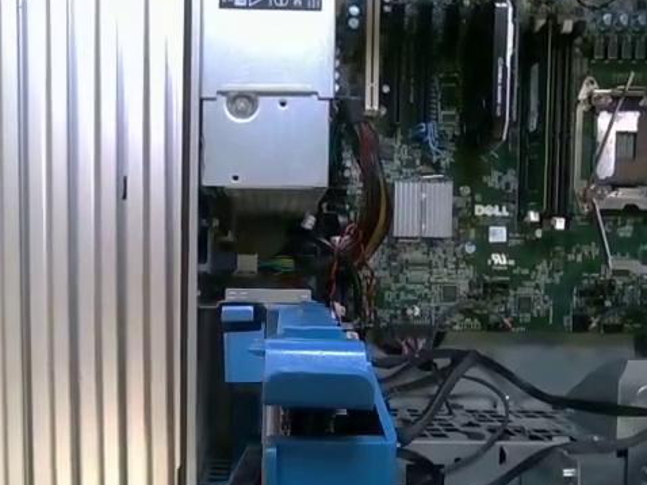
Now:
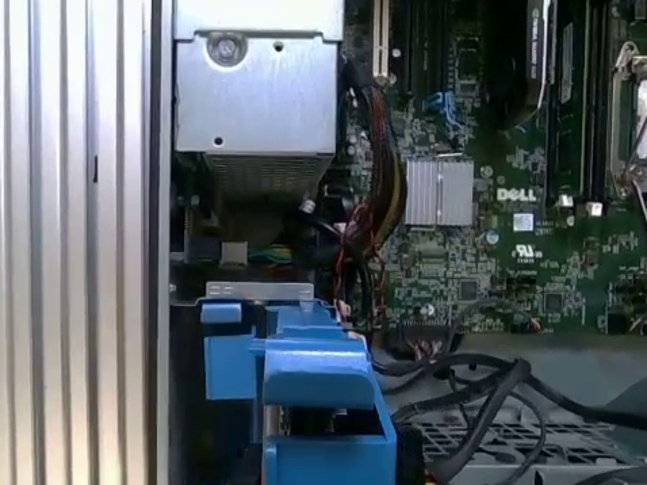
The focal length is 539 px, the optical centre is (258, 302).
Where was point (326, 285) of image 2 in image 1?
[324, 289]
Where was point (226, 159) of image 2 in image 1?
[241, 189]
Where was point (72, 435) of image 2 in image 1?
[104, 419]
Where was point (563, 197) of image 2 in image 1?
[531, 213]
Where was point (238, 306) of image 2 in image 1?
[251, 308]
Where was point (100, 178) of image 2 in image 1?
[129, 196]
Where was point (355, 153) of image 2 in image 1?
[350, 175]
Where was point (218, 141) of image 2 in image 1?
[235, 178]
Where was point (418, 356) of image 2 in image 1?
[405, 351]
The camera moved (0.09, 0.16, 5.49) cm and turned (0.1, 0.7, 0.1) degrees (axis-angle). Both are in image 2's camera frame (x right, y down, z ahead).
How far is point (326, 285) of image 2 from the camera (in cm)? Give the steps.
Same point in image 1: (324, 289)
Lens distortion: small
With the camera's turn undone = (324, 289) rotated by (-0.1, -0.7, -0.1) degrees = (317, 290)
Parallax in x = 317 - 326 = -9 px, too small to triangulate
Depth ≈ 30.7 cm
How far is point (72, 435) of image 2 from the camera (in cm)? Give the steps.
Same point in image 1: (104, 419)
Lens distortion: small
With the camera's turn undone = (104, 419) rotated by (-0.1, -0.7, -0.1) degrees = (97, 421)
Parallax in x = 97 - 72 = 25 px
Pixels from centre = 97 - 258 = -161 px
Depth = (focal length · move right - pixels from centre · move ahead) / parallax = (539 · 0.09 - (-161) · 5.49) / 25 = (48.51 - (-883.89)) / 25 = 932.4 / 25 = 37.3 cm
